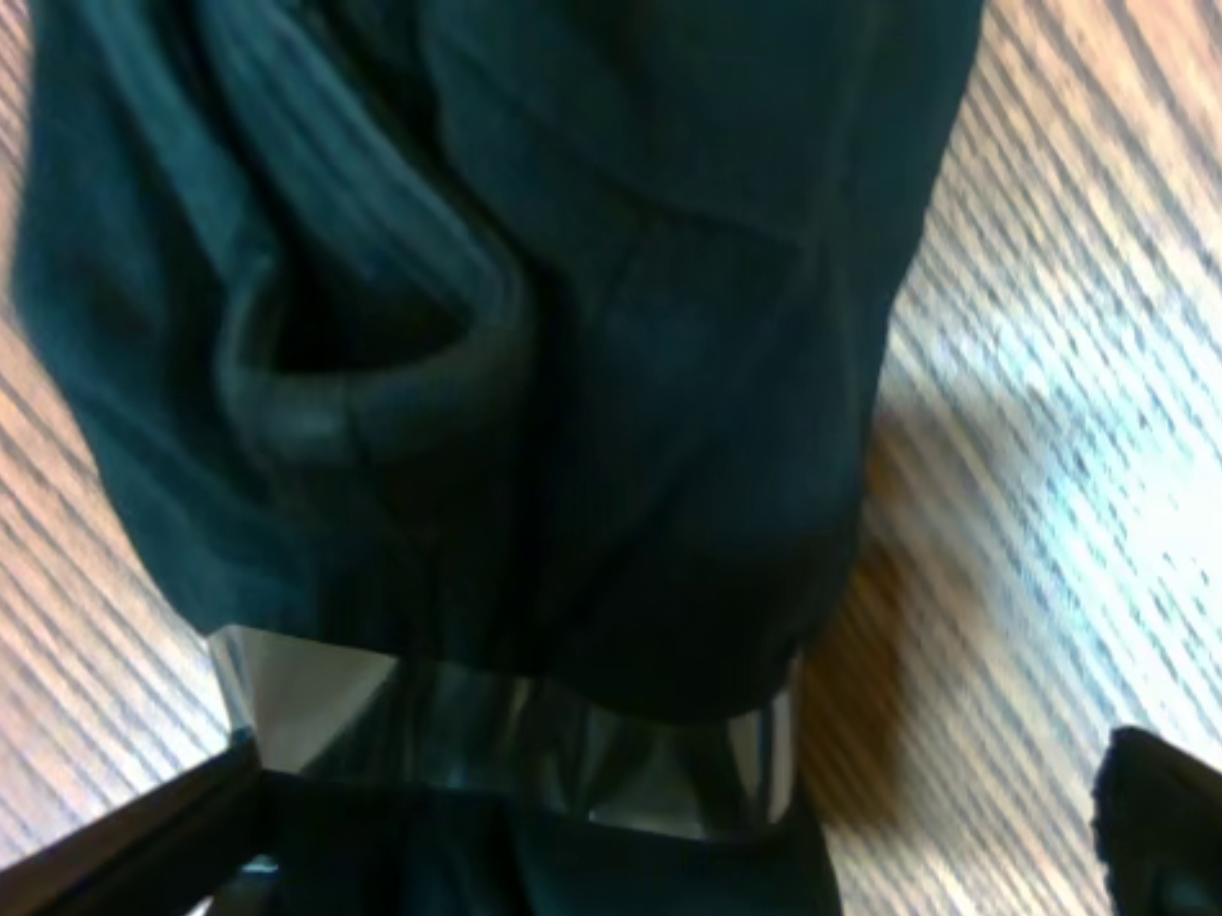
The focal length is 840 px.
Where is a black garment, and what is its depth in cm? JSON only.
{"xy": [466, 253], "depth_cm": 10.7}
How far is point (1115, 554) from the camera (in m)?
0.117
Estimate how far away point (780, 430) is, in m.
0.107
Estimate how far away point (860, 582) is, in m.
0.121
